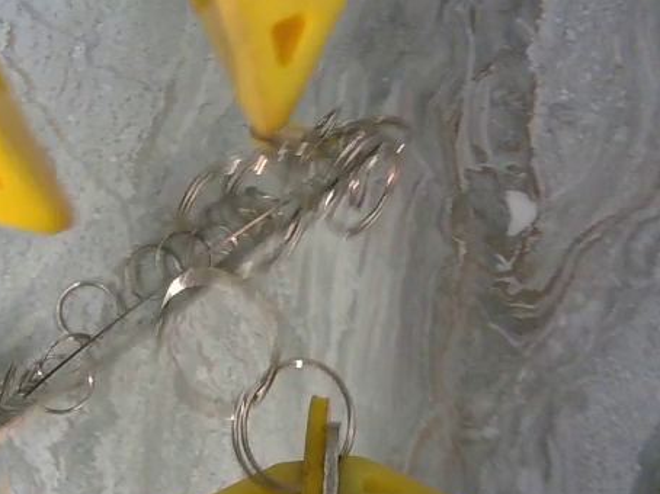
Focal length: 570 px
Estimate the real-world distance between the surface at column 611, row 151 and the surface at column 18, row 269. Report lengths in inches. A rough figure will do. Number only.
11
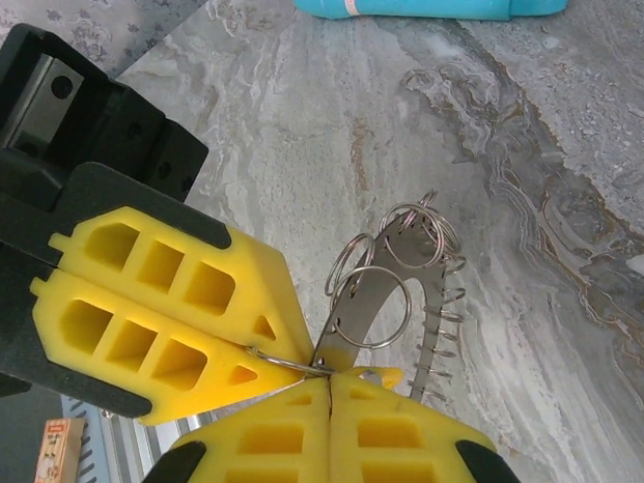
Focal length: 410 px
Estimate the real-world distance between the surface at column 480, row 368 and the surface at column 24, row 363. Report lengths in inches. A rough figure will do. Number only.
9
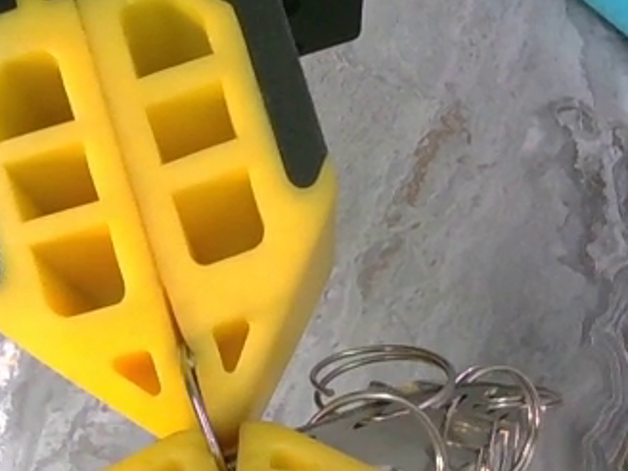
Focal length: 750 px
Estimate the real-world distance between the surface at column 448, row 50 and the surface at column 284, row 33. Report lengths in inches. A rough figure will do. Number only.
13
